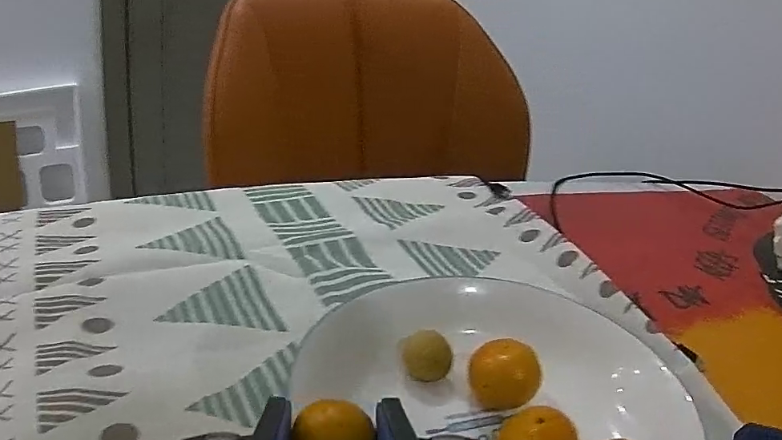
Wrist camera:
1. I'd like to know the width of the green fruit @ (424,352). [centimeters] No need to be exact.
3 cm
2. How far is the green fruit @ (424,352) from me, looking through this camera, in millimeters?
307 mm
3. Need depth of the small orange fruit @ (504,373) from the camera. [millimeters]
284 mm
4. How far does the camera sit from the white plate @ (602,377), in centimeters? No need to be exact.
30 cm
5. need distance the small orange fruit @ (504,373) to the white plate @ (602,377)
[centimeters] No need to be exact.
7 cm
